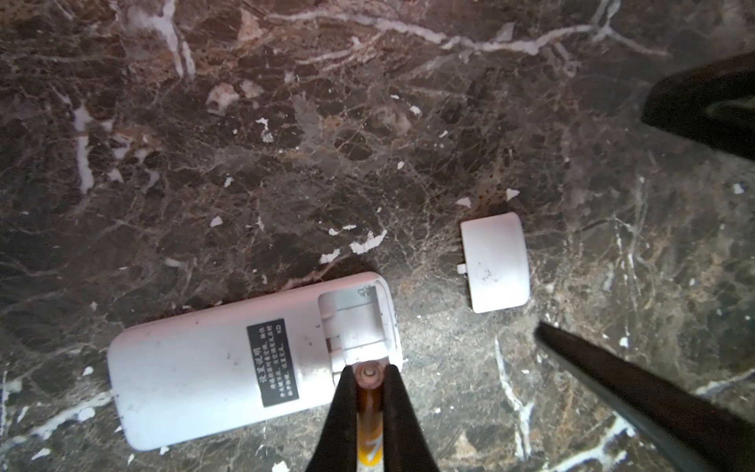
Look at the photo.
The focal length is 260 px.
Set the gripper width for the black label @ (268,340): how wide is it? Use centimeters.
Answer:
1.7 cm.
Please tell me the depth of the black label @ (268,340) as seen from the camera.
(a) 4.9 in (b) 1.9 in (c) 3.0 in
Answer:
(a)
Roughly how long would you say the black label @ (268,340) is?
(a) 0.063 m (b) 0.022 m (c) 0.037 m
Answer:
(c)
